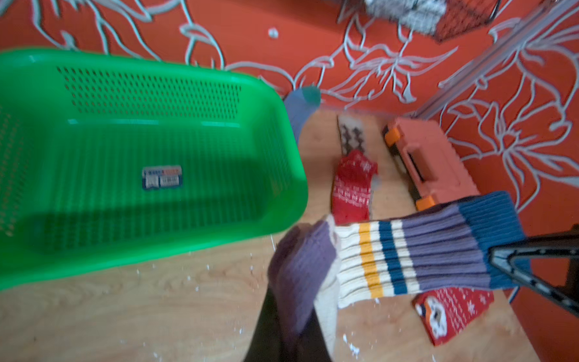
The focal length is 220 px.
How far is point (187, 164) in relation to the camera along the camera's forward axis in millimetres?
362

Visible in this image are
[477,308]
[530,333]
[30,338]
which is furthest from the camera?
[530,333]

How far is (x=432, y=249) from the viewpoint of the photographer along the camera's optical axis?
0.197 m

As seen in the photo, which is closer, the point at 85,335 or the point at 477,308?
the point at 85,335

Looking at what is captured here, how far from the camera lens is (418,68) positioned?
563 mm

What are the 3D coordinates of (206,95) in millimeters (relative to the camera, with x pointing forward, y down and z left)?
(367, -138, 142)

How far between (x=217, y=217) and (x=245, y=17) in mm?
323

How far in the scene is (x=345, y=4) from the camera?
38.7 centimetres

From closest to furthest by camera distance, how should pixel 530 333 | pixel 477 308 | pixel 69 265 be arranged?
pixel 69 265, pixel 477 308, pixel 530 333

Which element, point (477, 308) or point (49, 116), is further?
point (477, 308)

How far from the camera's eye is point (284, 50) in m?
0.438

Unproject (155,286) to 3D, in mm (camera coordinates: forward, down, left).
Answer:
(287, 128, 175)

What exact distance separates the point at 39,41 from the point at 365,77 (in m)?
0.631

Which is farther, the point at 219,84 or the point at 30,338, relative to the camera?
the point at 219,84

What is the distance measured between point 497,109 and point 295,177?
1.986 feet

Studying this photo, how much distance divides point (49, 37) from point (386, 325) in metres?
0.703

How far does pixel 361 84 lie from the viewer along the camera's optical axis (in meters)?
0.567

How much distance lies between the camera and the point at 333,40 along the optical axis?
444 millimetres

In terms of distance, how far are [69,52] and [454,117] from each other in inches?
34.05

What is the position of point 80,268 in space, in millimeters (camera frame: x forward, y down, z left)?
(195, 73, 187)

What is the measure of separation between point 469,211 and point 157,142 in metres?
0.424

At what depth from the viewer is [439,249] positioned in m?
0.197

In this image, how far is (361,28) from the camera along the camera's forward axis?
43.4 cm
